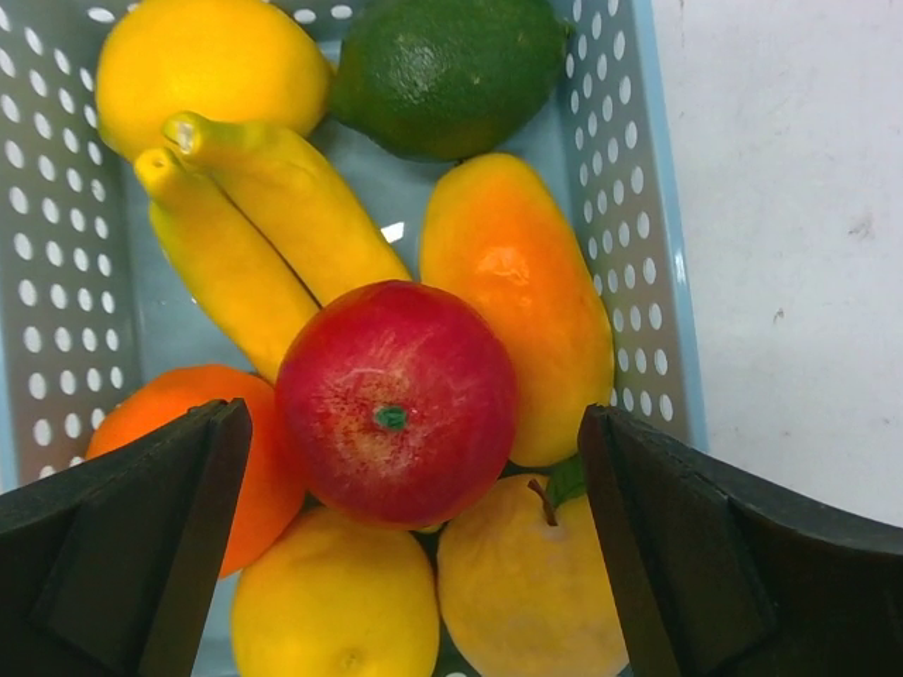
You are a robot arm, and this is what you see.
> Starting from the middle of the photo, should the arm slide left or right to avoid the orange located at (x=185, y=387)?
Right.
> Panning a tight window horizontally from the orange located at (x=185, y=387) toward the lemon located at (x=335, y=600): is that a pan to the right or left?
Right.
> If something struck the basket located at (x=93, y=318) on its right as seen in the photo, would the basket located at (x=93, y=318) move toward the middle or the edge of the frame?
The edge.
